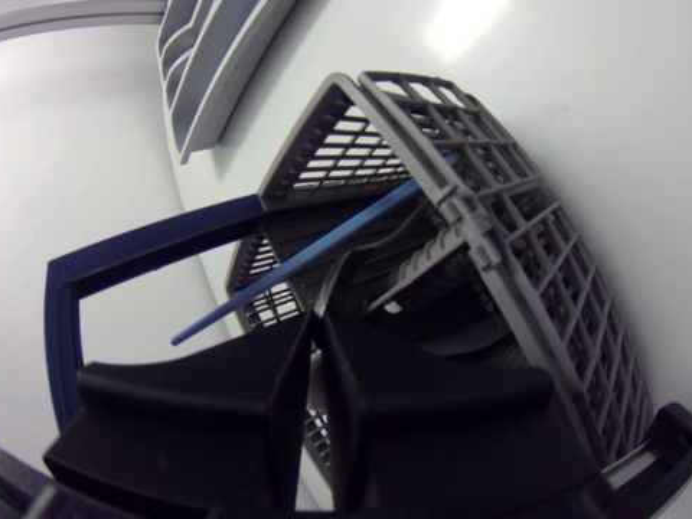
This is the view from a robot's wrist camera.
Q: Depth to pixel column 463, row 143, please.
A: About 86 millimetres.
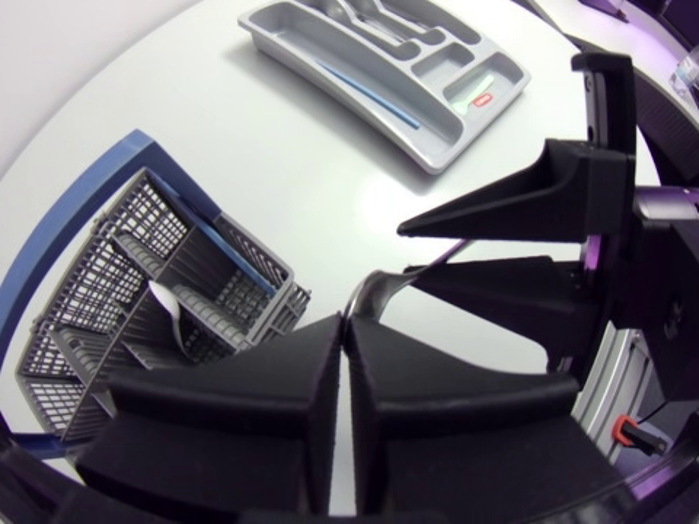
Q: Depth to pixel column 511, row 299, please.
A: About 120 millimetres.
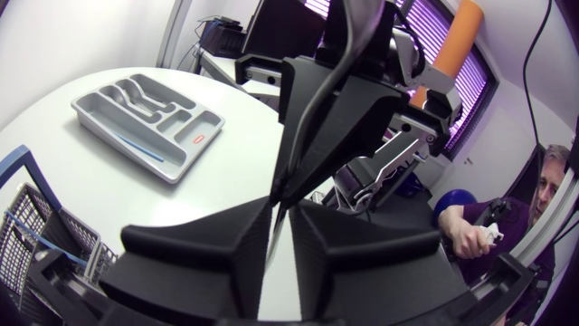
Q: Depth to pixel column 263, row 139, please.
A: About 639 millimetres.
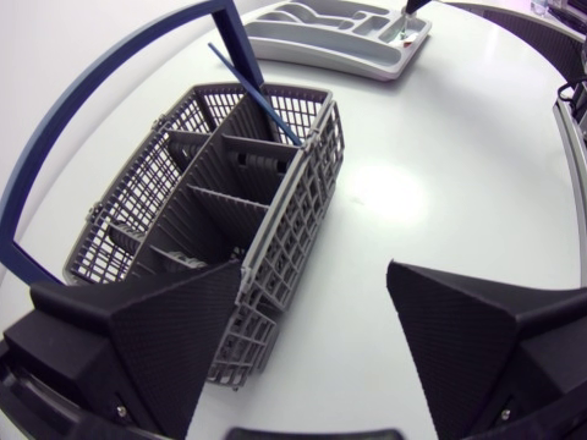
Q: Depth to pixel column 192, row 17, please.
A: About 128 millimetres.
